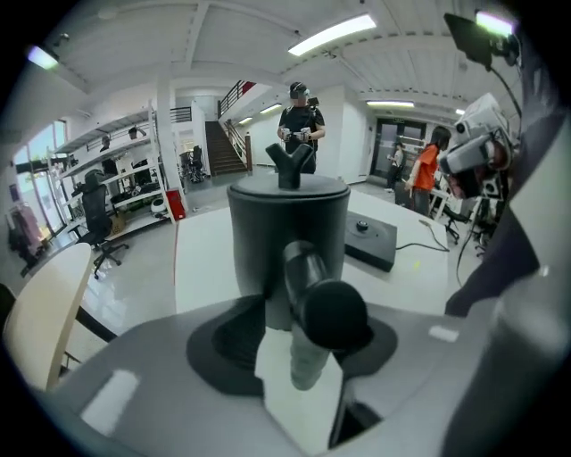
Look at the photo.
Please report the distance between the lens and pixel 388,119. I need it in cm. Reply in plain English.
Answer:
331 cm.
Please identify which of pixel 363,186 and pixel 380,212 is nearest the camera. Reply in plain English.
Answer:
Pixel 380,212 is the nearer one.
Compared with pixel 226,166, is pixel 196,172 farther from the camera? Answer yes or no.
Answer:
no
